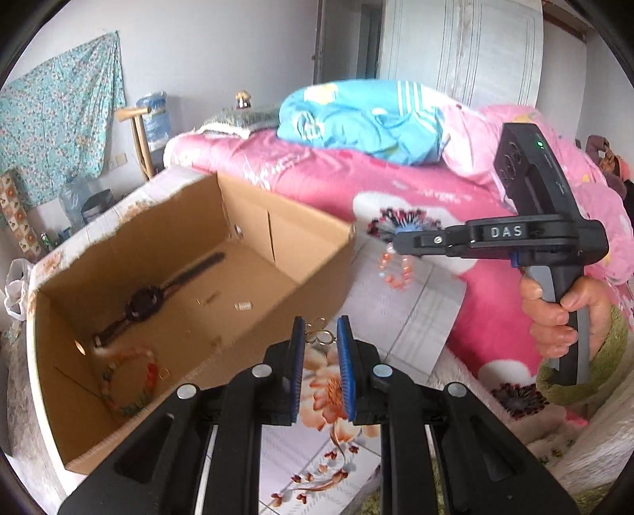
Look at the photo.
Where in the image can you see a cardboard box? 167,222
What's the depth to pixel 363,351? Measure in centimetres. Roughly 9.0 cm
Which one is more in the foreground, the floral-printed sheet at 400,317 or pixel 379,85? The floral-printed sheet at 400,317
Is the pink flowered blanket at 317,170 located more distant from the camera compared to pixel 238,256? True or false? True
Give me the depth of pixel 174,165. Measure in centimetres. Roughly 60.0 cm
